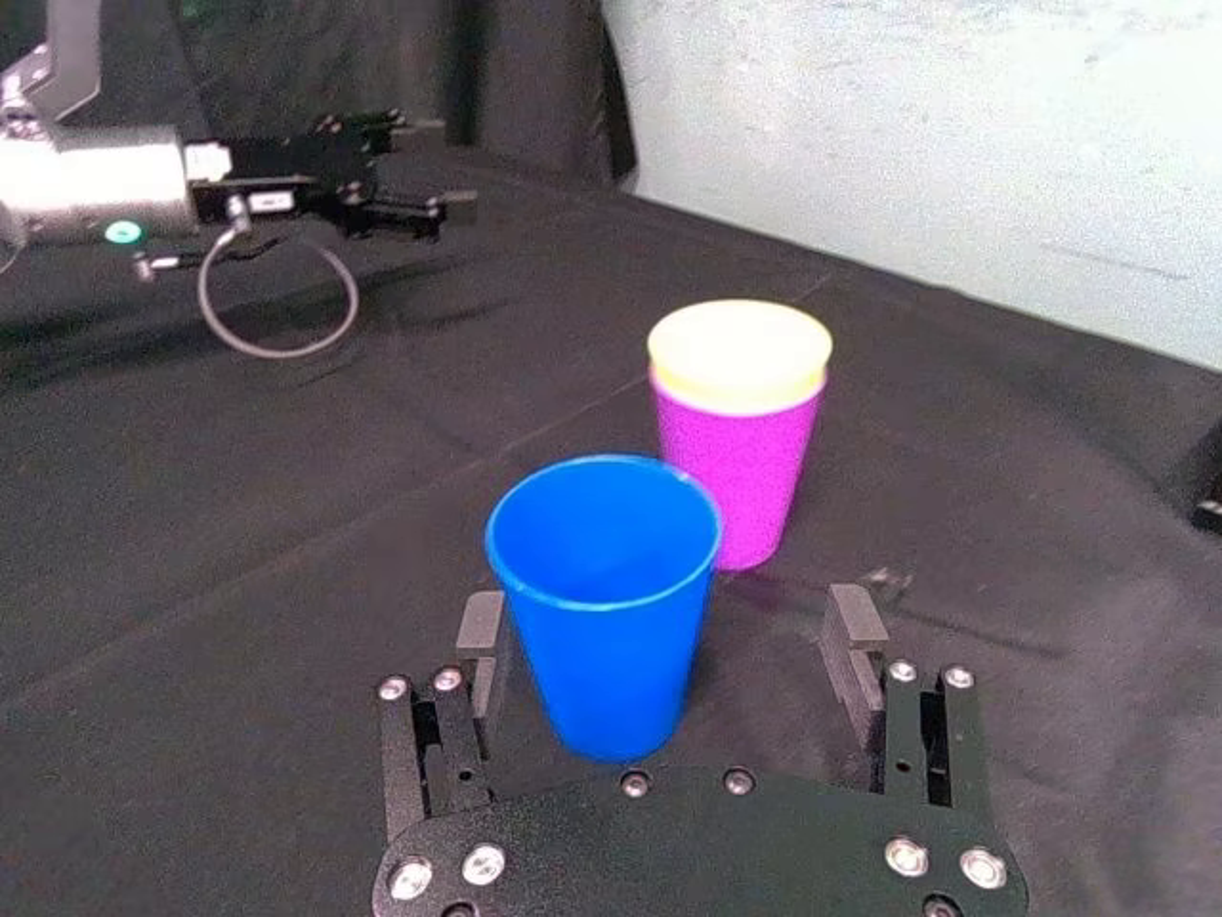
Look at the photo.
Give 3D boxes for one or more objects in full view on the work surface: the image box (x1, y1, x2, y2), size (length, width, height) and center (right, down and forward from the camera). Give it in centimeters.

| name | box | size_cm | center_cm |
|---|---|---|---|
| blue plastic cup | [485, 455, 722, 760] | [6.3, 6.1, 8.3] | [-0.1, 5.1, 22.9] |

